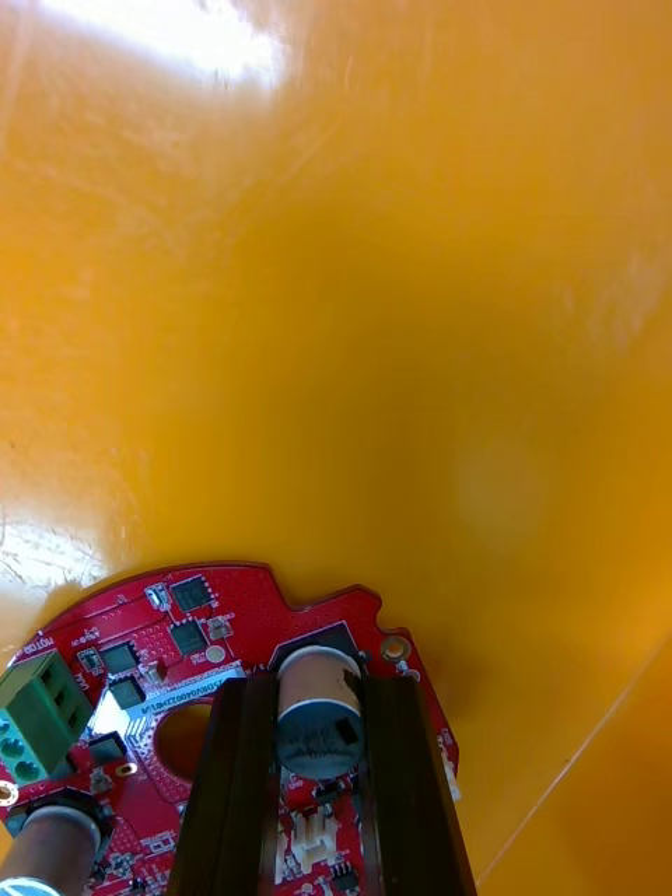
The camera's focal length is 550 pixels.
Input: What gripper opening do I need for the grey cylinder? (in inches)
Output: 0.5 inches
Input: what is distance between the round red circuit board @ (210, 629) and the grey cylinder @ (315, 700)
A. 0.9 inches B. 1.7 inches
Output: A.
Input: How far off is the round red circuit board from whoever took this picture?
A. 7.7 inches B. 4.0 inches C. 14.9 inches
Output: B.
